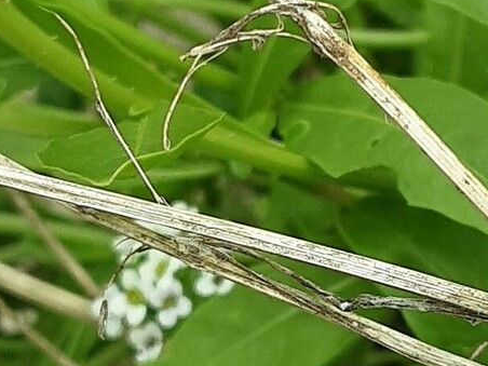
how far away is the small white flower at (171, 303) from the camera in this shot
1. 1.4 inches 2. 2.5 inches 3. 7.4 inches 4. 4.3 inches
3
